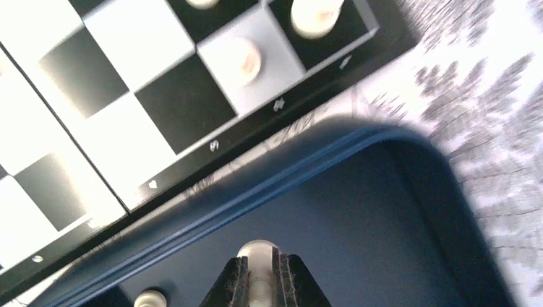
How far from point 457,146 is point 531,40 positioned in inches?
2.20

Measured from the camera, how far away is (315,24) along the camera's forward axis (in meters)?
0.12

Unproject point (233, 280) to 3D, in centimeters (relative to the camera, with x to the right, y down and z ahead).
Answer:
(-0.9, 3.1, 7.4)

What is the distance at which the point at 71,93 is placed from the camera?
0.405 ft

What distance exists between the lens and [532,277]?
16.6 centimetres

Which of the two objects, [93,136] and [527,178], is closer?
[93,136]

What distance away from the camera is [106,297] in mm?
155

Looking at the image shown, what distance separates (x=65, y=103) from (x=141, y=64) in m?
0.04

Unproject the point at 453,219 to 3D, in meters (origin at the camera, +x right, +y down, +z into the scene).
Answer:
(0.074, 0.027, 0.127)

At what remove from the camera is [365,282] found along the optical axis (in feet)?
0.53

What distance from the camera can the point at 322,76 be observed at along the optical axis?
128 millimetres

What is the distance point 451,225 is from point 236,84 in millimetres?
108

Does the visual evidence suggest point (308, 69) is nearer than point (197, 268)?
Yes

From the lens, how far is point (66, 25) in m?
0.12

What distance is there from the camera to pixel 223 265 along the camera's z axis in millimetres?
155

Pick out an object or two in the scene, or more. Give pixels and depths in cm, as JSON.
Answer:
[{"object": "blue tray", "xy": [393, 227], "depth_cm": 15.7}]

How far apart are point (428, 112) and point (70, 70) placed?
0.16m
